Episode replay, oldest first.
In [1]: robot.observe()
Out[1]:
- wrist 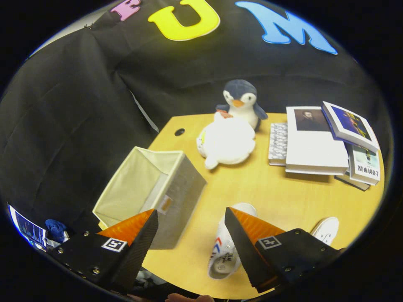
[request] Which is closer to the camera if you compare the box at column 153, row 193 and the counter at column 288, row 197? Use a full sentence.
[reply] Of the two, the box at column 153, row 193 and the counter at column 288, row 197, the one nearest the camera is the counter.
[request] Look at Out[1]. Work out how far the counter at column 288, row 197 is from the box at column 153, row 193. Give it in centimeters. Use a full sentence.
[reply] In the real scene, the counter at column 288, row 197 and the box at column 153, row 193 are separated by 41.7 cm, point to point.
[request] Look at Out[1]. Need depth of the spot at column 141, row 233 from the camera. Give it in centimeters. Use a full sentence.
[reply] The distance between the lens and the spot at column 141, row 233 is 8.3 cm.
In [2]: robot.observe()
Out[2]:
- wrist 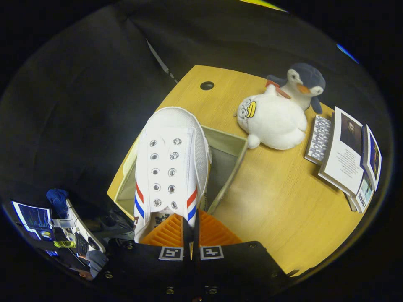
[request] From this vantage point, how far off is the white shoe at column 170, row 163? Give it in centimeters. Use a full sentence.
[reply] The estimated depth of the white shoe at column 170, row 163 from the camera is 12.1 cm.
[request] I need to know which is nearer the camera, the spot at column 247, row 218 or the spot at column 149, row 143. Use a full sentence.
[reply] Between the spot at column 247, row 218 and the spot at column 149, row 143, the one that comes first in depth is the spot at column 149, row 143.
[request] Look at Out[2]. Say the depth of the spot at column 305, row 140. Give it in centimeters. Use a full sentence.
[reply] Seen from the camera, the spot at column 305, row 140 lies at a depth of 34.4 cm.
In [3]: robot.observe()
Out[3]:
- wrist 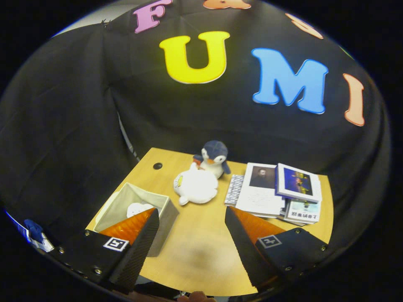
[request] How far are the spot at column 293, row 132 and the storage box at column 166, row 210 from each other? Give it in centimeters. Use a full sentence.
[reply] The actual distance between the spot at column 293, row 132 and the storage box at column 166, row 210 is close to 64.0 cm.
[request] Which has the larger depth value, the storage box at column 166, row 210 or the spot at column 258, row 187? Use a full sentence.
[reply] Of the storage box at column 166, row 210 and the spot at column 258, row 187, the more remote from the camera is the spot at column 258, row 187.
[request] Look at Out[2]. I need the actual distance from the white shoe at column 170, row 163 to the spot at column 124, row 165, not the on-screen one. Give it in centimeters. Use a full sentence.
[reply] The white shoe at column 170, row 163 and the spot at column 124, row 165 sit about 44.3 cm from each other.
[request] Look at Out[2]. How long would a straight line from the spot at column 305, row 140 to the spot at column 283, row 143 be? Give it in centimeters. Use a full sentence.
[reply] The estimated distance from the spot at column 283, row 143 to the spot at column 305, row 140 is 14.6 cm.
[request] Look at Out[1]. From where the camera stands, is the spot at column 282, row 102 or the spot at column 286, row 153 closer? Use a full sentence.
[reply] Comparing how far the spot at column 282, row 102 and the spot at column 286, row 153 are from the camera, the nearer is the spot at column 286, row 153.
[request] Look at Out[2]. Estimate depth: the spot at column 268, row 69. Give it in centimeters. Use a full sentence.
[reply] The depth of the spot at column 268, row 69 is 41.3 cm.
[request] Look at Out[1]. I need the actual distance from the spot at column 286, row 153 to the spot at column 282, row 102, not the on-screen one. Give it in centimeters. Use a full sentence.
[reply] From the spot at column 286, row 153 to the spot at column 282, row 102 it is 32.5 cm.
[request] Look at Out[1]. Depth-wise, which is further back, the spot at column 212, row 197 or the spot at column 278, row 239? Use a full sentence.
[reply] Checking the spot at column 212, row 197 against the spot at column 278, row 239, the farther from the camera turns out to be the spot at column 212, row 197.
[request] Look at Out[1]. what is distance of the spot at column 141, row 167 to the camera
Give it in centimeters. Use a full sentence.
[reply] The estimated depth of the spot at column 141, row 167 from the camera is 39.3 cm.
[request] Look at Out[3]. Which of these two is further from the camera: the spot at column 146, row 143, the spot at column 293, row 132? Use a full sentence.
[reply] Of the spot at column 146, row 143 and the spot at column 293, row 132, the more remote from the camera is the spot at column 146, row 143.
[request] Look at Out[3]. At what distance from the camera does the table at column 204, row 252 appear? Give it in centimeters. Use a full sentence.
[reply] The table at column 204, row 252 is at a depth of 35.2 cm.
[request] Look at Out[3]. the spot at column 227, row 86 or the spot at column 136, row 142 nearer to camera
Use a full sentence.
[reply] Of the spot at column 227, row 86 and the spot at column 136, row 142, the one in front from the camera's view is the spot at column 227, row 86.
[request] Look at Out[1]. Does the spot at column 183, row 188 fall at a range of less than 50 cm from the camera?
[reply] yes
